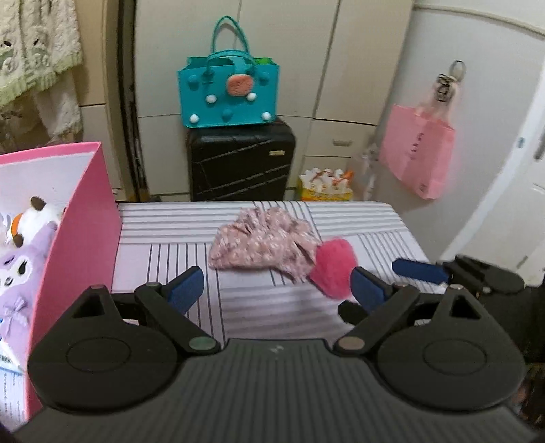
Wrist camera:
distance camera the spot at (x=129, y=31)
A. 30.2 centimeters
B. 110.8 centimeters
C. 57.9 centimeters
C.
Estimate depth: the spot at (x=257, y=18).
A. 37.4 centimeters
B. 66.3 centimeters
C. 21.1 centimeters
B.
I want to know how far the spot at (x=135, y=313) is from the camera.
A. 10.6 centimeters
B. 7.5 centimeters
B.
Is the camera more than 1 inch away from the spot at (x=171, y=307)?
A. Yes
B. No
A.
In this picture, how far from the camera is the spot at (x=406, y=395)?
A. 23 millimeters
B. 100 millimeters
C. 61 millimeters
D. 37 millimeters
D.
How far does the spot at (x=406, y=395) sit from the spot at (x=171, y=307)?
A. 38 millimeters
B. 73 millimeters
B.
